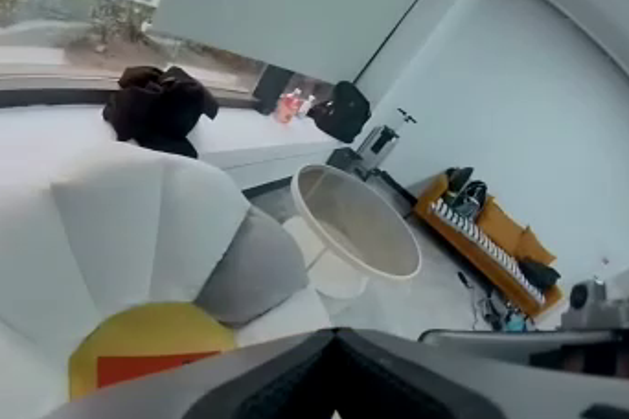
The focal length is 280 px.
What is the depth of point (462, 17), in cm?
212.5
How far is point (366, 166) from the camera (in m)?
2.695
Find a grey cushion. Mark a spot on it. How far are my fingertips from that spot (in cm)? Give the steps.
Where the fingertips would meet: at (345, 318), depth ≈ 11.0 cm
Grey cushion: at (258, 272), depth ≈ 68.5 cm
Forward = object depth − fingertip depth = 68.5 − 11.0 = 57.5 cm
Right of the fingertips ≈ -18.2 cm
Down from the fingertips ≈ 15.6 cm
Distance = √(forward² + right² + down²) = √(57.5² + (-18.2)² + 15.6²) = 62.3 cm
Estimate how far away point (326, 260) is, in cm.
111.2
